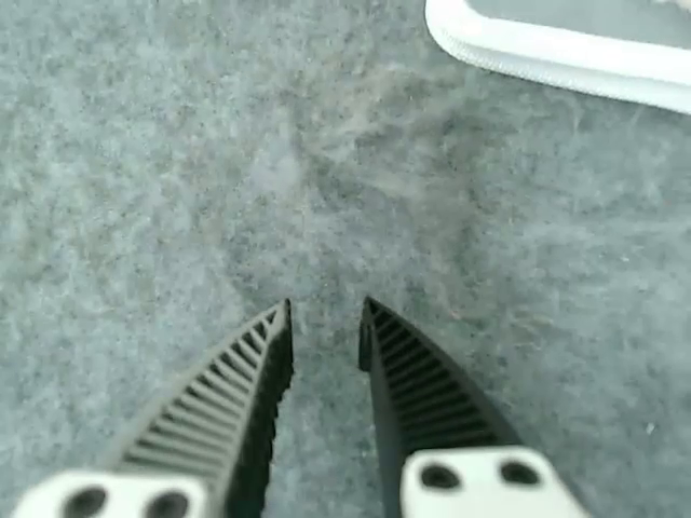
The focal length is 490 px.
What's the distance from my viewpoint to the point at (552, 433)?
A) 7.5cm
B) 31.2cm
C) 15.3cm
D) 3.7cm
C
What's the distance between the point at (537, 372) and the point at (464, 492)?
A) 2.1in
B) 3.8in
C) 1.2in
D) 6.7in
B
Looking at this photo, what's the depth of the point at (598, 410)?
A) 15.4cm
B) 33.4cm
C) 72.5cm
A
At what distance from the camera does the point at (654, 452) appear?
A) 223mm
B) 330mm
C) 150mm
C
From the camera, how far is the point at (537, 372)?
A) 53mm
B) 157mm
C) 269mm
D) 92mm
B
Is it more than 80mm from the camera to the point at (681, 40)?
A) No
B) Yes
B
